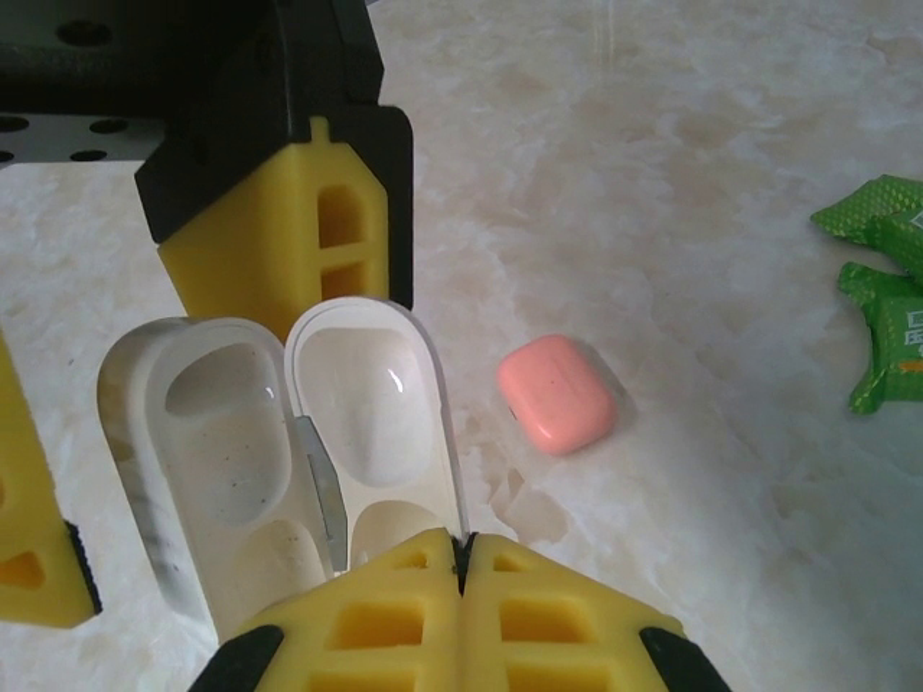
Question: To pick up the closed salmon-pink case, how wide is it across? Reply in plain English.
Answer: To grasp the closed salmon-pink case, the gripper must open about 42 mm.

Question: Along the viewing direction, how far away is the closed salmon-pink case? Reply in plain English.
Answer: The distance from the camera to the closed salmon-pink case is 267 mm.

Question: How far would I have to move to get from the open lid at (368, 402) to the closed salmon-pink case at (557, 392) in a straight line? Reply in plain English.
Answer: The actual distance between the open lid and the closed salmon-pink case is close to 193 mm.

